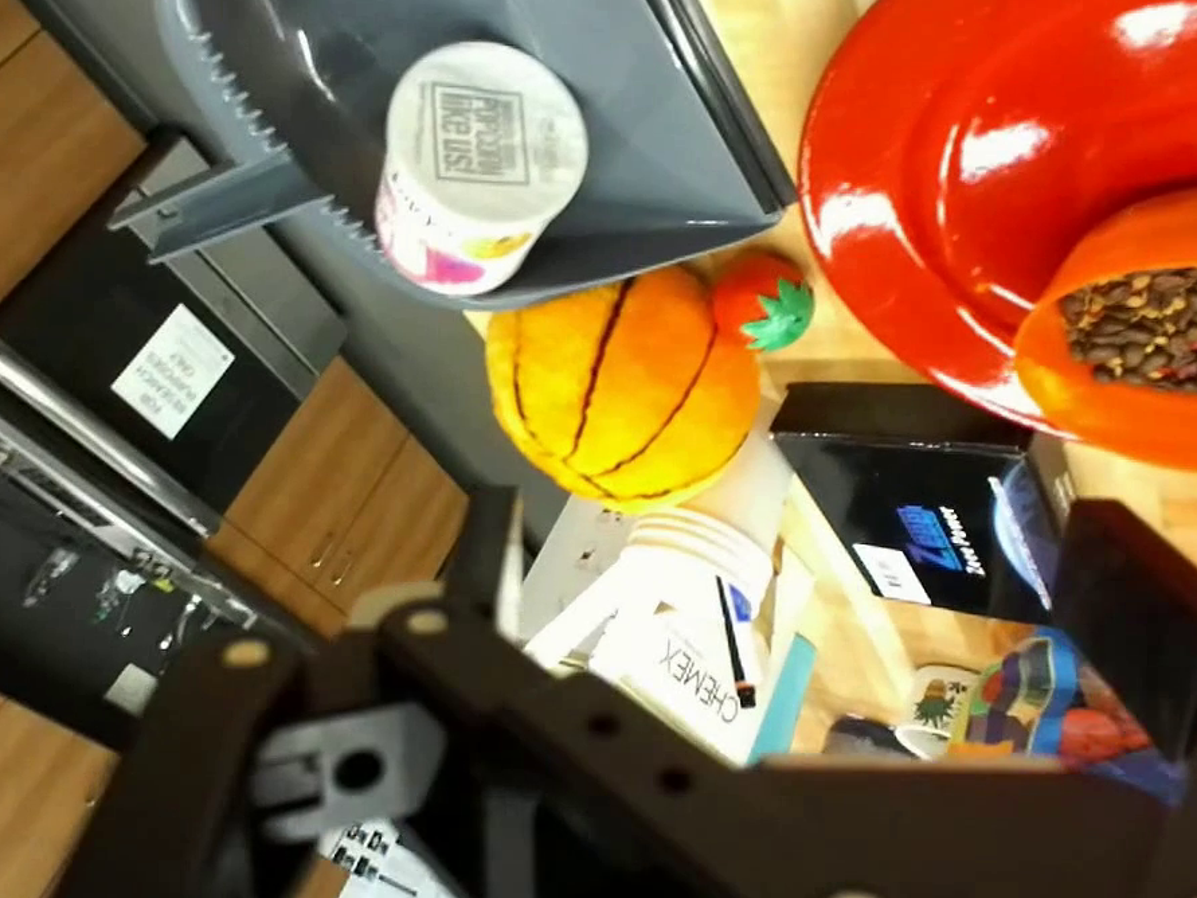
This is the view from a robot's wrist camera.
A gripper closing on the white tub needs an opening of about 8 centimetres.
Of the black box and the white tub, the one with the larger depth is the black box.
The estimated distance from the plush pumpkin at (x=624, y=394) to the black box at (x=919, y=500) is 18 centimetres.
The span of the plush pumpkin from edge to edge is 12 centimetres.
From the viewpoint of this photo, the red plate is 32 centimetres away.
